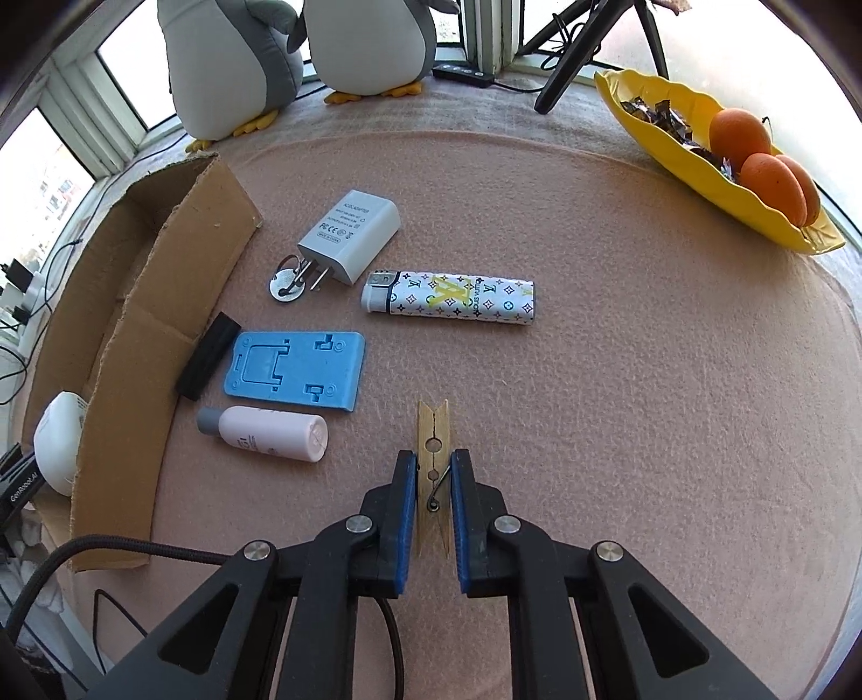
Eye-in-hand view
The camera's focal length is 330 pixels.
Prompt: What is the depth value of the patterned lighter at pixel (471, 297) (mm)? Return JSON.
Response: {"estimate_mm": 148}

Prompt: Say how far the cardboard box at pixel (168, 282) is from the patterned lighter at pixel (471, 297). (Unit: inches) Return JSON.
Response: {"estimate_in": 6.2}

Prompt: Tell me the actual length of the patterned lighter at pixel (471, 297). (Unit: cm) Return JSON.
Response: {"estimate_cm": 8.1}

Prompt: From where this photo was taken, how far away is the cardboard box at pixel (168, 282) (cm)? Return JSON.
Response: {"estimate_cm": 13.0}

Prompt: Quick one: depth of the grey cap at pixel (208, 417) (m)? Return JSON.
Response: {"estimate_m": 0.138}

